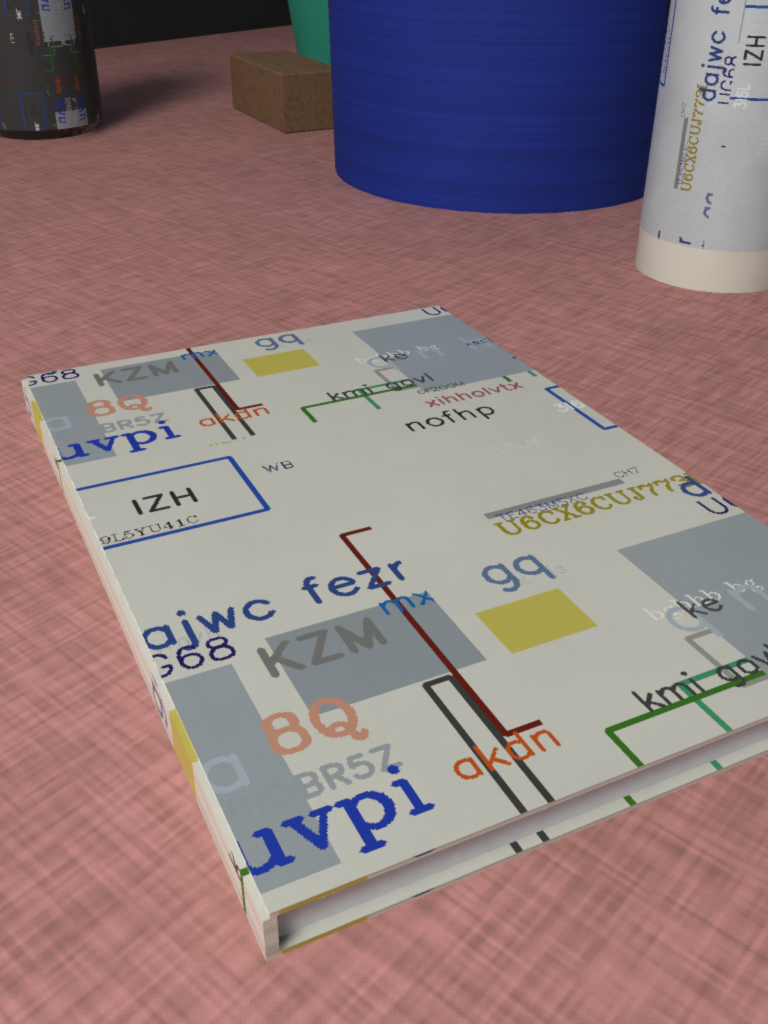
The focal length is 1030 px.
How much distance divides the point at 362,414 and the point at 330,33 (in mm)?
294

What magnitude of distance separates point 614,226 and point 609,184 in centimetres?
3.1

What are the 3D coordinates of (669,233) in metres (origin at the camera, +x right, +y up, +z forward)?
(0.102, 0.099, 0.365)

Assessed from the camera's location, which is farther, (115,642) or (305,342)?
(305,342)

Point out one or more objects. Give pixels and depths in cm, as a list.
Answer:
- book (405, 603): 19.2 cm

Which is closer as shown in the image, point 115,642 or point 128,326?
point 115,642

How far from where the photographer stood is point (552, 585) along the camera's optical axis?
198 millimetres

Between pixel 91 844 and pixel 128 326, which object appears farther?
pixel 128 326

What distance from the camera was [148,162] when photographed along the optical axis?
1.721ft

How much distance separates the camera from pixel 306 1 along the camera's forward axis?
0.654 metres

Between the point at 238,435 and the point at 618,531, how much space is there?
0.309ft

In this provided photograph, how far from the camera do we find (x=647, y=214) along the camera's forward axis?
0.374 m

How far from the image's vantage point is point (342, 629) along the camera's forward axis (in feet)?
0.609

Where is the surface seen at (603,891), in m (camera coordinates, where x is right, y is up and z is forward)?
(0.032, -0.055, 0.149)

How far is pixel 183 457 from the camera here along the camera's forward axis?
0.240 meters

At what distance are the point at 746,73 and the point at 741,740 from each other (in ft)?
0.801

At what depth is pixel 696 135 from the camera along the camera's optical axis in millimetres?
344

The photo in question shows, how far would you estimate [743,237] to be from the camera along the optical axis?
355 mm
